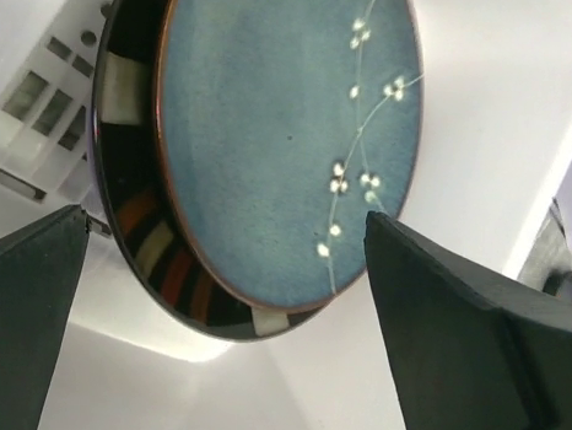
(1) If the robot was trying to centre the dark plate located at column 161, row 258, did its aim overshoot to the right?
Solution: yes
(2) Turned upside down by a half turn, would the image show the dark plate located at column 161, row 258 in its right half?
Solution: yes
